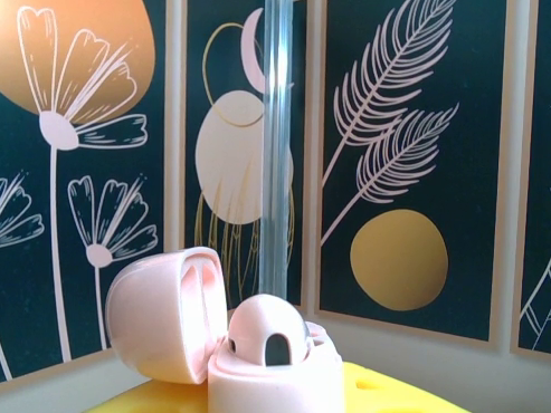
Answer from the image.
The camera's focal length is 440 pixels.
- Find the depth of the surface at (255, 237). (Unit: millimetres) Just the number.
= 888
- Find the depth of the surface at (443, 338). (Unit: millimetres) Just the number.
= 732
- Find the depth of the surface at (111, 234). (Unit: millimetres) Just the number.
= 616
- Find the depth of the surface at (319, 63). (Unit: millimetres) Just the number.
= 861
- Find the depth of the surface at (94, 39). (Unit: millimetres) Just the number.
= 587
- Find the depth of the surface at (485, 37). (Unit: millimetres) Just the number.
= 692
